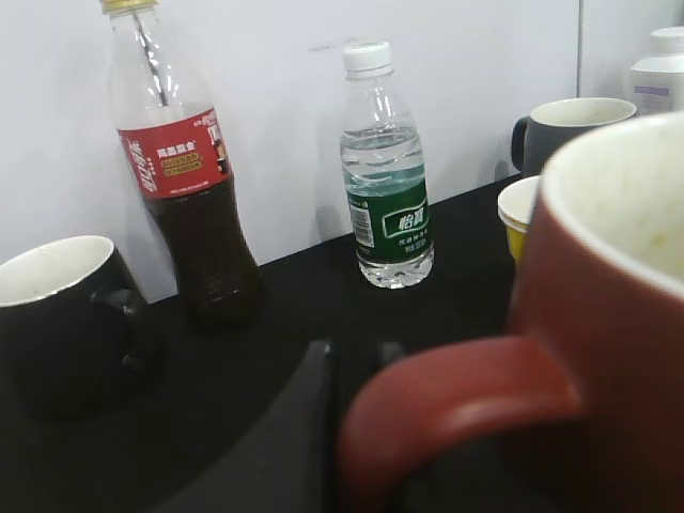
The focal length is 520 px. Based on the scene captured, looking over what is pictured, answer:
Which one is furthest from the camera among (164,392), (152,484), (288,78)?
(288,78)

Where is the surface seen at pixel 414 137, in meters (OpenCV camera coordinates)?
(0.050, -0.070, 0.364)

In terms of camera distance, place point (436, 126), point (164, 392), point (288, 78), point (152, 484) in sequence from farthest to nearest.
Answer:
point (436, 126)
point (288, 78)
point (164, 392)
point (152, 484)

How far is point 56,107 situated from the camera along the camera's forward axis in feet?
1.177

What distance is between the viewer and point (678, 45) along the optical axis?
469mm

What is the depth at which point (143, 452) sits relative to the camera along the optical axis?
0.963 feet

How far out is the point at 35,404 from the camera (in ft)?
1.070

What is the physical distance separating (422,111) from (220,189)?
223mm

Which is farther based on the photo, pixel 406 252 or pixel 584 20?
pixel 584 20

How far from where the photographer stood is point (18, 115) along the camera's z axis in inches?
13.86

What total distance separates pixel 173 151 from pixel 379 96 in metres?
0.139

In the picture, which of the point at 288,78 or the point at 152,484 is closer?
the point at 152,484

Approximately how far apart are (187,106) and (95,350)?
15.6cm

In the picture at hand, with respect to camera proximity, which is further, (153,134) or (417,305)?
(417,305)

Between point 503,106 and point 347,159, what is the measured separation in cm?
23.1

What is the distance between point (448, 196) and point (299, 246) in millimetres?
160

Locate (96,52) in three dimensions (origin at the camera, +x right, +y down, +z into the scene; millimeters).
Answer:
(-165, -125, 357)

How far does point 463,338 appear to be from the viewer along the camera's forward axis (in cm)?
33.2

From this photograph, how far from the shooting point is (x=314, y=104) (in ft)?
1.430

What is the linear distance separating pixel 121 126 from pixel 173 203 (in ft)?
0.178

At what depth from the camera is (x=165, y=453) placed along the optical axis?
290 millimetres

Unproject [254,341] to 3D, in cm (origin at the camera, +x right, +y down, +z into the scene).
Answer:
(-6.1, 7.2, 36.6)

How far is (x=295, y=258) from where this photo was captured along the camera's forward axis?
1.526 feet
